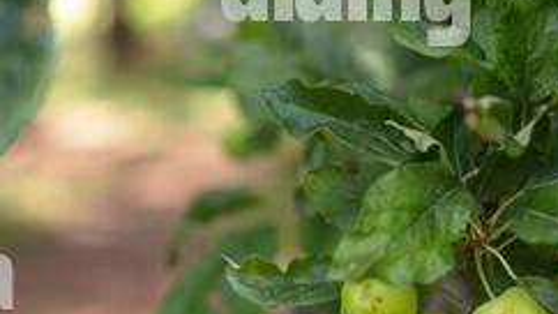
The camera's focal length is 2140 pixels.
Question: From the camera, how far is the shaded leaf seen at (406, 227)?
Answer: 95.6 cm

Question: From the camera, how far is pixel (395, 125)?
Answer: 104.1 cm

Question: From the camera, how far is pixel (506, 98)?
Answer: 101.1 cm

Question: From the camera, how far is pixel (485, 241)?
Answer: 100.6 cm

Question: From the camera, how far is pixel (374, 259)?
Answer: 94.3 cm

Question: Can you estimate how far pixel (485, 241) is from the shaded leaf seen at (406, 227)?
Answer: 6.4 cm

